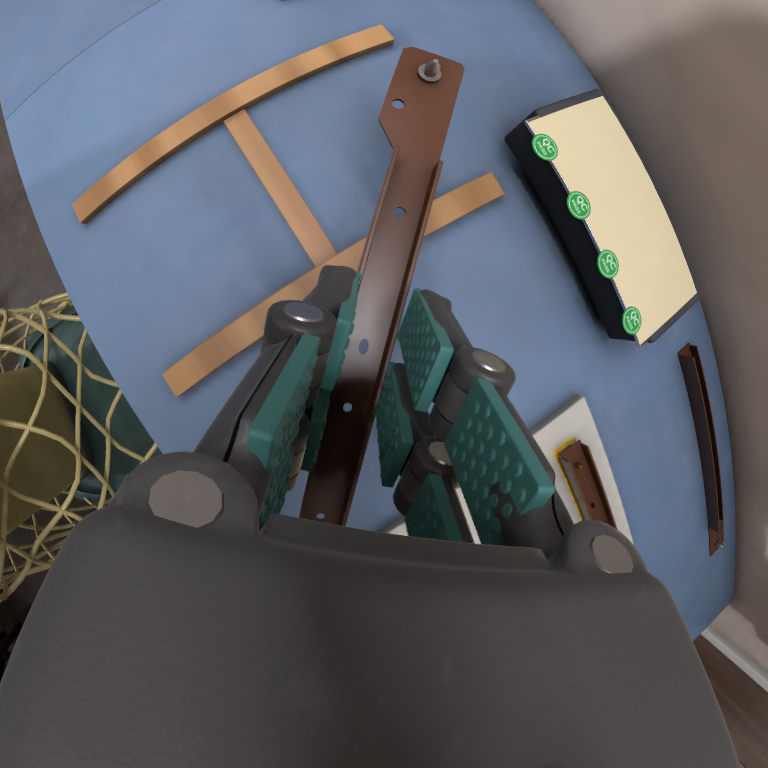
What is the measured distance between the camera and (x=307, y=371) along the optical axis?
7.2 cm

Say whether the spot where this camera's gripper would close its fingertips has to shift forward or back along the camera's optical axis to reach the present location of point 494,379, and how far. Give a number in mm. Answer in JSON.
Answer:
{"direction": "back", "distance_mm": 42}

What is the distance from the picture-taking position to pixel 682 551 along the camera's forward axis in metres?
0.334

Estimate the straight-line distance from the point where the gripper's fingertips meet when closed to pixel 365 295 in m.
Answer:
0.035

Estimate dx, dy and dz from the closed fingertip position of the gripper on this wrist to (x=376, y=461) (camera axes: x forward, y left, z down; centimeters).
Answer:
(12.9, 0.0, 5.7)

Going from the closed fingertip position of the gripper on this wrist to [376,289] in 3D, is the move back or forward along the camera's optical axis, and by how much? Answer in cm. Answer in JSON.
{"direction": "forward", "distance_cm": 2.1}

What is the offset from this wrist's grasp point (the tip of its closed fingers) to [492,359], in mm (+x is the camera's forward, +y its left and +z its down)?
(-35, -32, 0)

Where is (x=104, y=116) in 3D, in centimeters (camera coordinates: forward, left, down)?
(18.8, 20.1, -19.2)

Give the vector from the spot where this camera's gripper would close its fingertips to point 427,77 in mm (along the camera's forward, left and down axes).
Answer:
(5, -24, -126)

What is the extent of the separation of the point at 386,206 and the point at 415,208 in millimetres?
12

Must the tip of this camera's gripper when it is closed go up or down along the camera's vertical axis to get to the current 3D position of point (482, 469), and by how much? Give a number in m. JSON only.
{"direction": "down", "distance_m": 0.023}

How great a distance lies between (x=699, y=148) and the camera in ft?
0.638

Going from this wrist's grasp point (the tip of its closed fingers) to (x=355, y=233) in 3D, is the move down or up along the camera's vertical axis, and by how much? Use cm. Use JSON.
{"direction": "up", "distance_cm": 8.7}

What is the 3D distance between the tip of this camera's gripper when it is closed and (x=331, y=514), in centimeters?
7.3

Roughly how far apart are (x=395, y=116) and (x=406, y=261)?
0.210ft

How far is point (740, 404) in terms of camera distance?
288 mm

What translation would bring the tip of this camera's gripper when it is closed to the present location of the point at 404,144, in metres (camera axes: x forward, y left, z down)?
(0.012, -0.014, -0.092)

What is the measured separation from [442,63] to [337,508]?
8.04 inches

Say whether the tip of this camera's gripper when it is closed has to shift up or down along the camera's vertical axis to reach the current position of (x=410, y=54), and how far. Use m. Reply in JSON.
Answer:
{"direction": "up", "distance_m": 0.140}

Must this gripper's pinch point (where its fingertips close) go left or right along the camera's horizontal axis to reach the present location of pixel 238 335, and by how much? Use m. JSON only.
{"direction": "left", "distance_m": 0.081}
